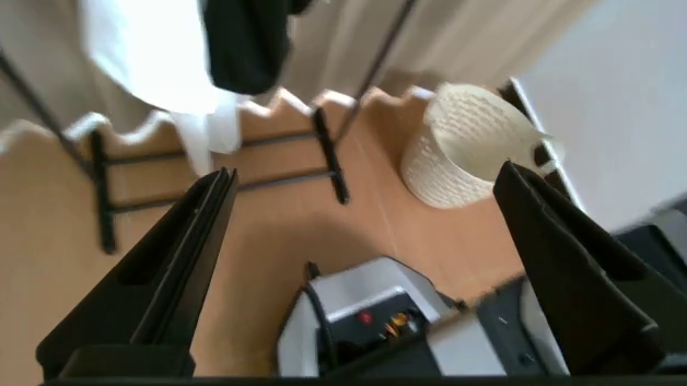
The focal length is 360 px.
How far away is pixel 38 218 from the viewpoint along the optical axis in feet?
3.370

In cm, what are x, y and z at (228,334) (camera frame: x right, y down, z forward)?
(-33.6, 41.1, 102.3)

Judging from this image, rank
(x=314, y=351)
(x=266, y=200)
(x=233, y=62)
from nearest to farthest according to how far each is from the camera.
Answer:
(x=233, y=62) < (x=314, y=351) < (x=266, y=200)

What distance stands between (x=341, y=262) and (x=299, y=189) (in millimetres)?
305

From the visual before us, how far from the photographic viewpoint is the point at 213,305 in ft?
3.432

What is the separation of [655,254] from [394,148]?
114.1 centimetres

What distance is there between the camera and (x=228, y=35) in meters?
0.490

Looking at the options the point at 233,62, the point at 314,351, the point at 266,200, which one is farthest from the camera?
the point at 266,200

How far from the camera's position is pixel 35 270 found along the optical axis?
0.969 meters

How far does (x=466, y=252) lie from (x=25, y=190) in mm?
1490

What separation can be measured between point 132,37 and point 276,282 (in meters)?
0.870

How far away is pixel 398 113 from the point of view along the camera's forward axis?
1.593 meters

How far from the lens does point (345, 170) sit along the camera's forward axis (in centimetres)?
138.3

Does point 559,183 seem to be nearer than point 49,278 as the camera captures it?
No

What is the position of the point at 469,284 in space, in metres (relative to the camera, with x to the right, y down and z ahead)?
(0.467, 0.340, 1.314)

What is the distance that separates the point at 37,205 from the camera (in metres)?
1.041

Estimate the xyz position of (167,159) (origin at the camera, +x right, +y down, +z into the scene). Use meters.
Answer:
(-0.619, -0.120, 1.238)

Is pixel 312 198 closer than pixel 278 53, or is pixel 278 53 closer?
pixel 278 53

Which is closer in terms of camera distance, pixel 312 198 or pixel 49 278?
pixel 49 278

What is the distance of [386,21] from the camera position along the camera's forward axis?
1.117m

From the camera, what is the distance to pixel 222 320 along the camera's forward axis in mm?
1034

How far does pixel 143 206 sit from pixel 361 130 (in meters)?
0.860

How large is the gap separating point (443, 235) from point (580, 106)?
0.800m
